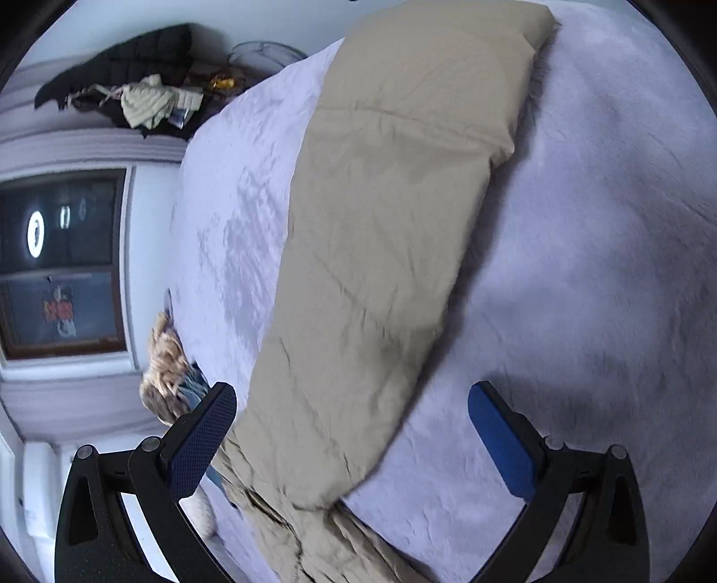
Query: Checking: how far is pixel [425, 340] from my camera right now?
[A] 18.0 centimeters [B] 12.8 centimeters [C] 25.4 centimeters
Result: B
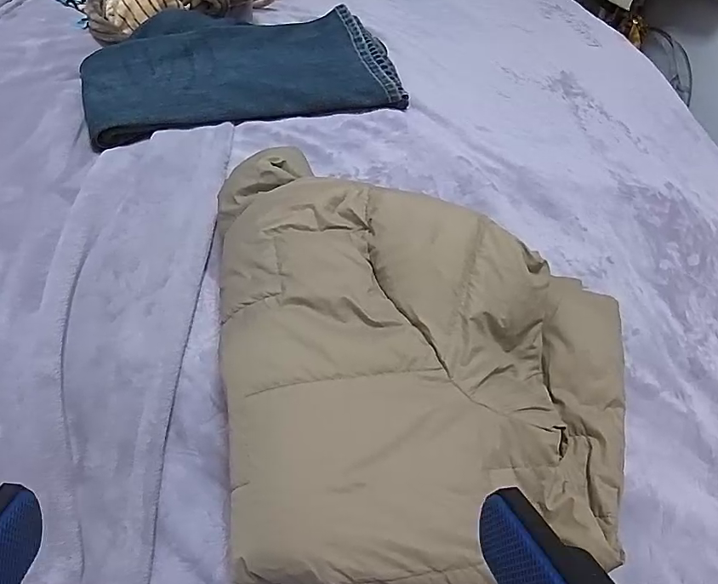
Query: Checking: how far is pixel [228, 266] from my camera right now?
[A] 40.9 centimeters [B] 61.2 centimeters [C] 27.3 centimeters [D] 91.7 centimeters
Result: A
